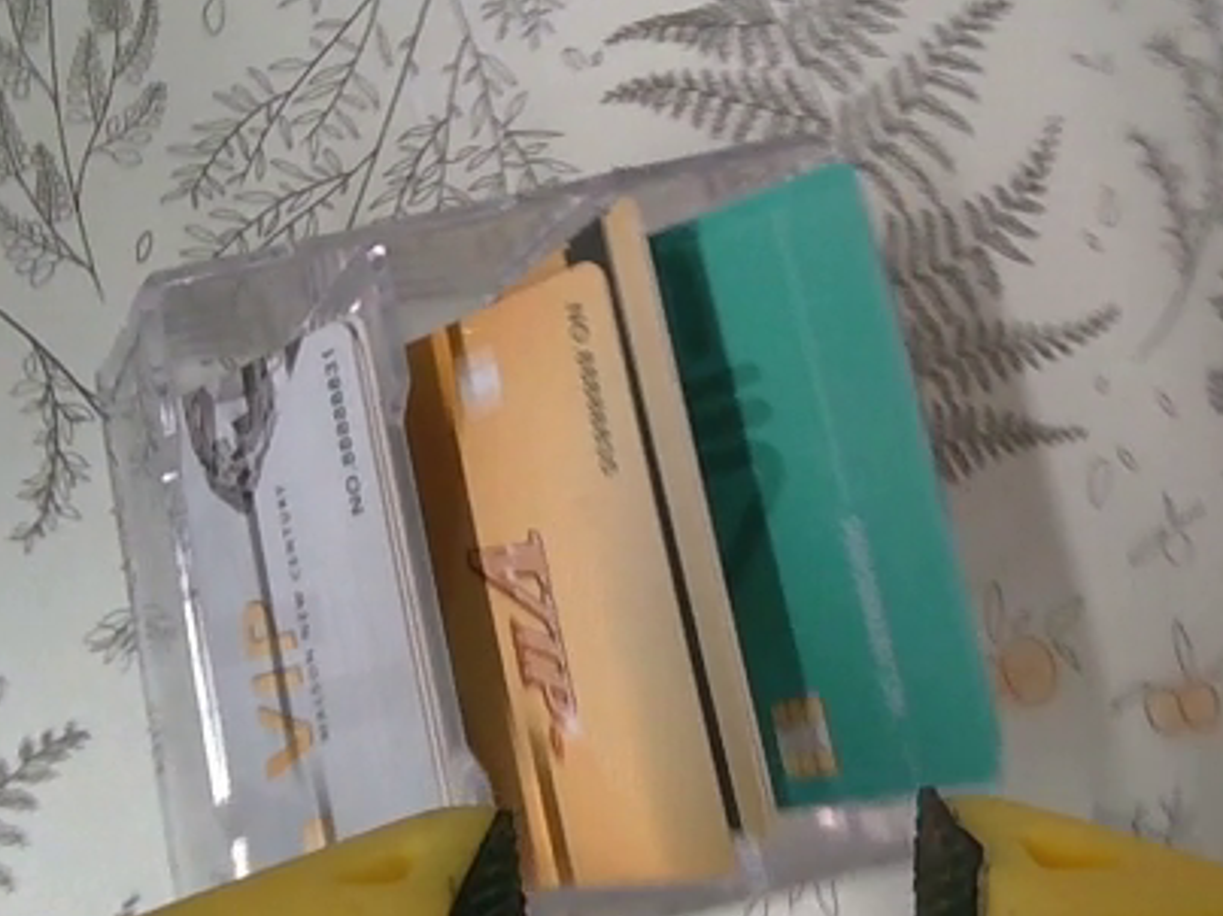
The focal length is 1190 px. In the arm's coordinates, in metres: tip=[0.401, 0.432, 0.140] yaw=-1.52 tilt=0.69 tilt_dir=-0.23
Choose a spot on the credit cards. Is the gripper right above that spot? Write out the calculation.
Credit cards: pixel (581, 592)
Where the gripper would land: (595, 779)
Error right in the image ≈ -0.002 m
Error up in the image ≈ 0.026 m
Image right, in the arm's axes = (cos(yaw), sin(yaw)) = (cos(-1.52), sin(-1.52)) = (0.051, -0.999)
Image up, in the arm's axes = (-sin(yaw), cos(yaw)) = (0.999, 0.051)
Move = error right * image right + error up * image up = -0.002 * (0.051, -0.999) + 0.026 * (0.999, 0.051) = (0.026, 0.003) m
Goal = tip + move = (0.401, 0.432) + (0.026, 0.003) = (0.427, 0.435) m
Distance to move = sqrt(0.026^2 + 0.003^2) = 0.026 m
Lined up (within 0.02 m)? 0.026 >= 0.02, so no
